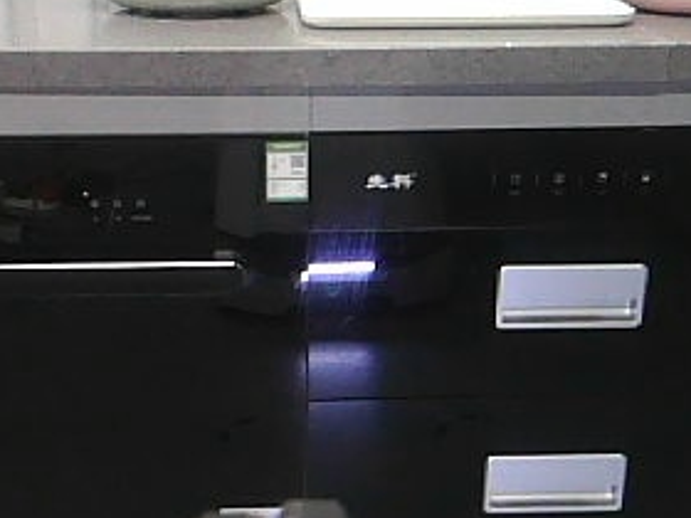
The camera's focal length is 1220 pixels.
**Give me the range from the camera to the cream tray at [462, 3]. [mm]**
1530 mm.

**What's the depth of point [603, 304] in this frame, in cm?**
139.4 cm.

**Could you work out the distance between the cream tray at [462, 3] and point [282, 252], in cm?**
42.4 cm.

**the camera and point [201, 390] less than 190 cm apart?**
Yes.

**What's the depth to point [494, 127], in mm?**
1309 mm.

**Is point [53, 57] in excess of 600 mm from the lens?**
Yes.

